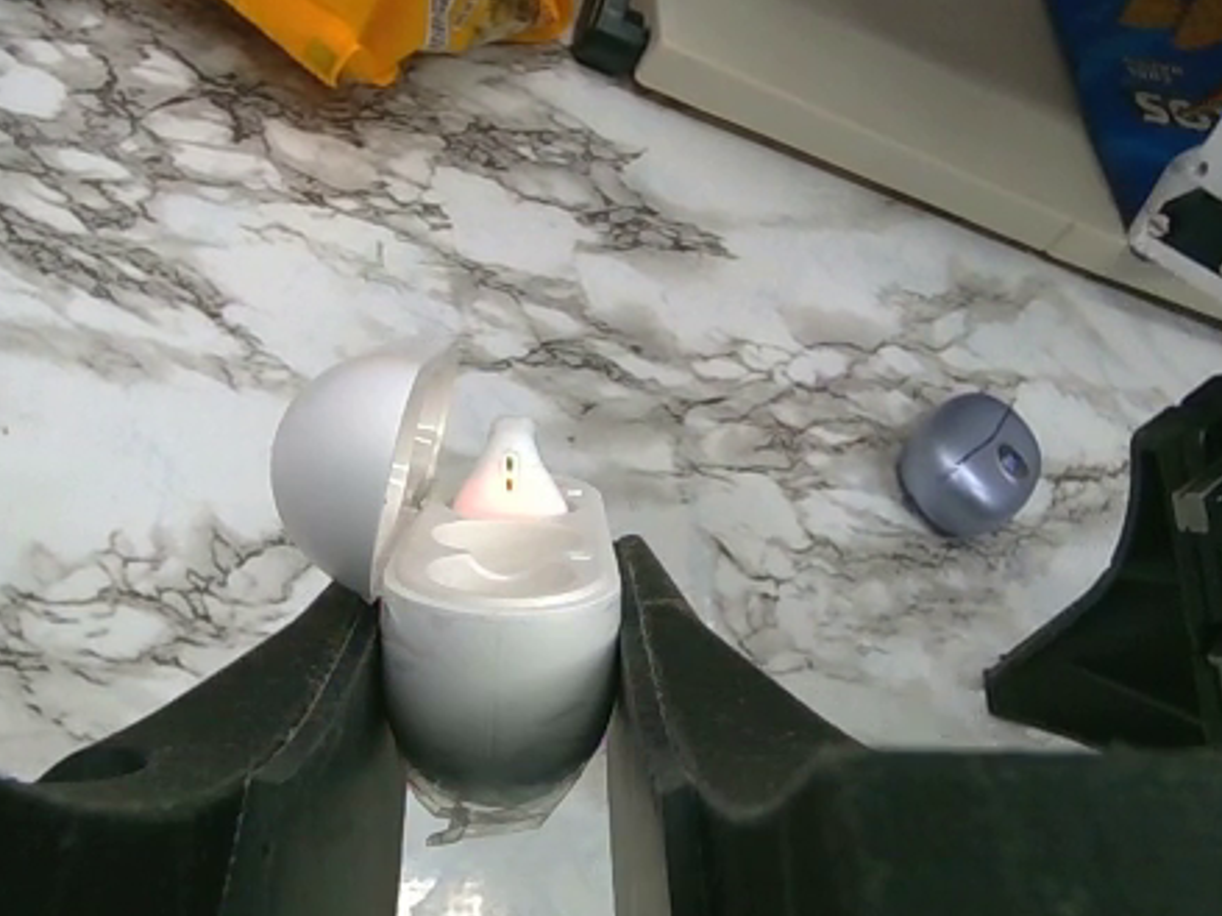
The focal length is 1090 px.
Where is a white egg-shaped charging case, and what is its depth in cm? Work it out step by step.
Position in the image: (491, 577)
Endpoints: (361, 356), (577, 768)
Span in pixels = sqrt((577 - 361)^2 + (768 - 356)^2) = 465 px
True span: about 4.6 cm
Depth = focal length * true span / span in pixels = 1090 * 4.6 / 465 = 10.8 cm
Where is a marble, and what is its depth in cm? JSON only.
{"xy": [9, 260], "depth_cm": 29.7}
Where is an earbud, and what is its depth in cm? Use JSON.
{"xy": [510, 483], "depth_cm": 13.3}
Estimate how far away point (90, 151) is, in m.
0.33
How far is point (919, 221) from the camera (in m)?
0.51
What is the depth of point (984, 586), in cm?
40.0
